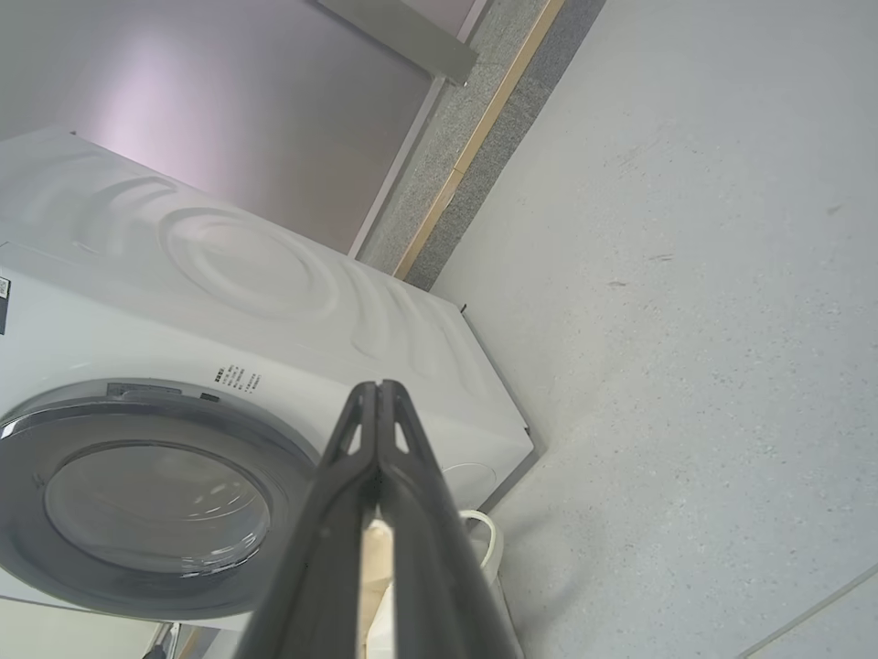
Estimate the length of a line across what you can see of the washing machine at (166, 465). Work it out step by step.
True size ~ 66.2 cm
Edge pixels: (144, 617), (208, 196)
Size in the image = sqrt((208 - 144)**2 + (617 - 196)**2) = 426 px
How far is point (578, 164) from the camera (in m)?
0.84
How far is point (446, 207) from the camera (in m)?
1.08
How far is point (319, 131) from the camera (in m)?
1.23
